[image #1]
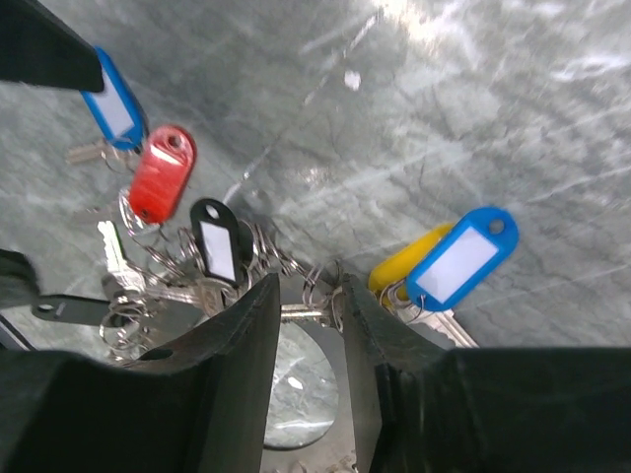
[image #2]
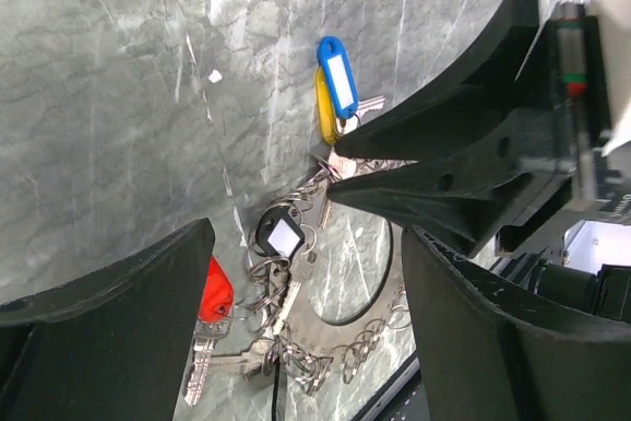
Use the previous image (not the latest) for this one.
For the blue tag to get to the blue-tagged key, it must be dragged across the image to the left.
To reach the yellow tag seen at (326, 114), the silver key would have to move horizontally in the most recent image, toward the right.
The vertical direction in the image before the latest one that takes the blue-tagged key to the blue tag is down.
